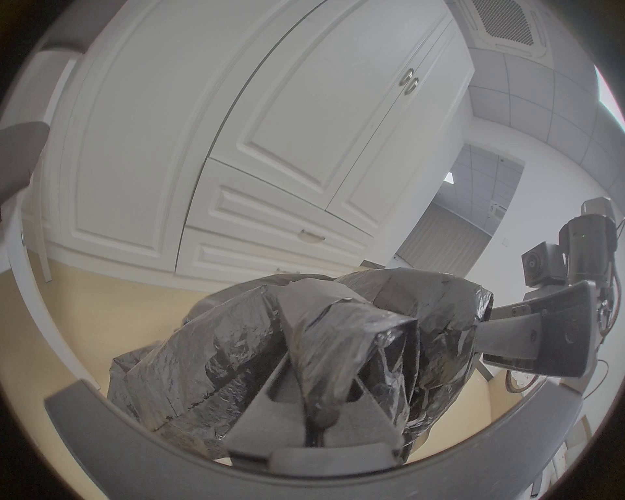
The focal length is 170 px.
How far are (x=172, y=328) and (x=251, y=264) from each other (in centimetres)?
32.5

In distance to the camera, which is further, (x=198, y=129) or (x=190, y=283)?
(x=190, y=283)

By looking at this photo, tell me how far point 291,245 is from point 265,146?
0.332 m

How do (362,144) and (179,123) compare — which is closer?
(179,123)

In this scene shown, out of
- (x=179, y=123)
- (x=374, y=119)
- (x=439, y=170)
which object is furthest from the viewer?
(x=439, y=170)

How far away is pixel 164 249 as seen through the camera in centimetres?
38.6

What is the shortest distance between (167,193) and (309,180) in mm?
390

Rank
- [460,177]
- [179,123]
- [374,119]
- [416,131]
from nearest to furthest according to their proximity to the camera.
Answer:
[179,123] → [374,119] → [416,131] → [460,177]

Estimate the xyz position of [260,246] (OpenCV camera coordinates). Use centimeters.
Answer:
(-17.0, -1.3, 54.4)

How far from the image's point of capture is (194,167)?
32.2 cm

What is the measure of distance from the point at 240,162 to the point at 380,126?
479mm

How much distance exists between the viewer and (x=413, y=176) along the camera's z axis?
0.708m

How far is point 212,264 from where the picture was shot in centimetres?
49.5

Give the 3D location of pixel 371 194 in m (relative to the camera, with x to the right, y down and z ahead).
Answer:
(0.244, -0.232, 0.651)

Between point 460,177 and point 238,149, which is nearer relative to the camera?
point 238,149

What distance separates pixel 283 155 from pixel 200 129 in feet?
0.708

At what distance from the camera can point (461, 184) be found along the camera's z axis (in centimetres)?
337.6

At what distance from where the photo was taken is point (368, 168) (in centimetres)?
56.6

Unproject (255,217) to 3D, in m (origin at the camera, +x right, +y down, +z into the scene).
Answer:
(-0.164, -0.096, 0.471)

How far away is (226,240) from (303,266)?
0.331 m

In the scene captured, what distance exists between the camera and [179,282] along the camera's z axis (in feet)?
1.547

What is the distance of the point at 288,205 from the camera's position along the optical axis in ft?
1.636

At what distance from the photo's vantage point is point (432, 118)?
1.776ft
